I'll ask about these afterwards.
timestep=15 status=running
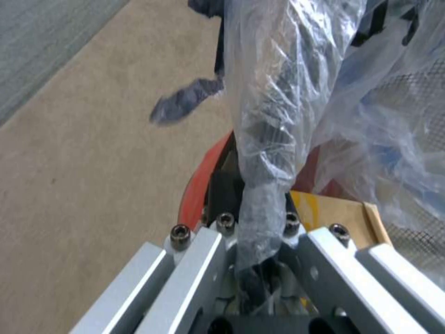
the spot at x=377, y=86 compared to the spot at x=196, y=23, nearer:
the spot at x=377, y=86
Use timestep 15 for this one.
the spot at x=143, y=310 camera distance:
0.069m
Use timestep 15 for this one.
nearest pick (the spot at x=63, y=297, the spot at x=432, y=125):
the spot at x=432, y=125
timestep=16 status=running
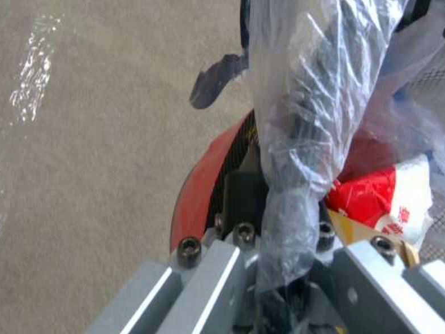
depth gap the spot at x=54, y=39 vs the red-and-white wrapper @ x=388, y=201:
0.363m
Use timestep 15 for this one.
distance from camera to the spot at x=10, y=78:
0.587m
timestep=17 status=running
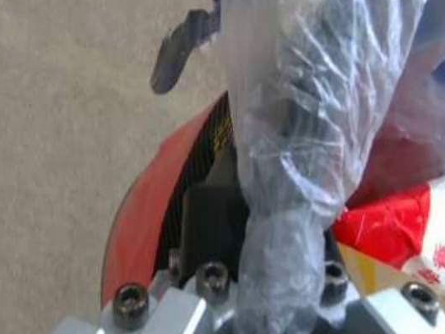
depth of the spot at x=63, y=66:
0.563m
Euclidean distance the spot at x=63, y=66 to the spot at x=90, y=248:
0.197m
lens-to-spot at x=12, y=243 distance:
0.452m
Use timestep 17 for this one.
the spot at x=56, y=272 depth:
0.470m
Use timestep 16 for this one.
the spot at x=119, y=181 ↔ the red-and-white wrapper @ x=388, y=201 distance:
0.446m
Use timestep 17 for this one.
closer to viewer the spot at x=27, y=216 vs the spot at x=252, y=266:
the spot at x=252, y=266
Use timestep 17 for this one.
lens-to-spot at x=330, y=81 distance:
0.088m
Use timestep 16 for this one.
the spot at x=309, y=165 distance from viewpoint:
0.088m
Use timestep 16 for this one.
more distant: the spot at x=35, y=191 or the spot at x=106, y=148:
the spot at x=106, y=148
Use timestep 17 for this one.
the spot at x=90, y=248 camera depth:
0.503m
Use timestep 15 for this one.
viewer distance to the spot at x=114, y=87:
0.686m
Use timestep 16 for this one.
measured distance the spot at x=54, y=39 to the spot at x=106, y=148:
0.169m
